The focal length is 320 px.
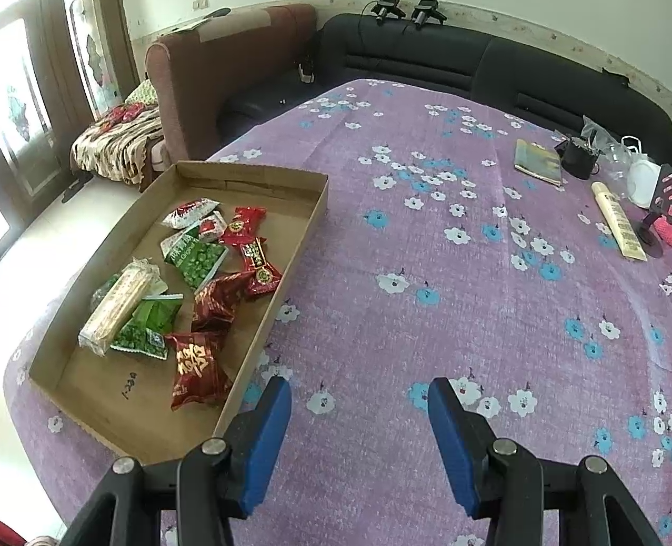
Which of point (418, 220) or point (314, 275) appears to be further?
point (418, 220)

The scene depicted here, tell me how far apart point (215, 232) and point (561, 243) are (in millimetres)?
372

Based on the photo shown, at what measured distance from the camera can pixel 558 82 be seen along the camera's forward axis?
0.945m

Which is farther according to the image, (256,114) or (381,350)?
(256,114)

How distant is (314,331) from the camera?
248 millimetres

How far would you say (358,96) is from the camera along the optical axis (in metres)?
0.567

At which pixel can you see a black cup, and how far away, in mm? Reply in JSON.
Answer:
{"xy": [579, 160], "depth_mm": 387}

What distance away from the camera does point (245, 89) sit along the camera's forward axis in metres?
1.285

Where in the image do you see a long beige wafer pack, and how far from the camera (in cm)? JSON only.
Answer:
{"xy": [118, 305], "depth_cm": 22.1}

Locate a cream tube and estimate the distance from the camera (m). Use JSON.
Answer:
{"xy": [618, 221], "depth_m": 0.309}

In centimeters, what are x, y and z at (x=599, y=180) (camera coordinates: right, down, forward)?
(44.2, -17.2, 39.8)

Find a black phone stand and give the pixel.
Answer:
(663, 206)

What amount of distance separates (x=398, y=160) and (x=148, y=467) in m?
0.418

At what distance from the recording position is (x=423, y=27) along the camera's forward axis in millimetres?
1120

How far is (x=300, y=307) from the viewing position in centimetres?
26.2

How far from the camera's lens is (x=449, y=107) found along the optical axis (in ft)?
1.789

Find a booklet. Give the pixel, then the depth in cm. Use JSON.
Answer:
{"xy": [537, 160], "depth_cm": 41.5}

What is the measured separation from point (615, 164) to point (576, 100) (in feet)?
3.208

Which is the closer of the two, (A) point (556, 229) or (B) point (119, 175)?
(A) point (556, 229)

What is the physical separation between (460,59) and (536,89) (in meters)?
0.351

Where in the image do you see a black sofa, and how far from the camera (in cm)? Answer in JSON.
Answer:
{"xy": [468, 66], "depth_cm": 110.0}

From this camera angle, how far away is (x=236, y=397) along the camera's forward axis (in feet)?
0.611

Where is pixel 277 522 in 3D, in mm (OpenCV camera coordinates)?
(-40, 153, 155)
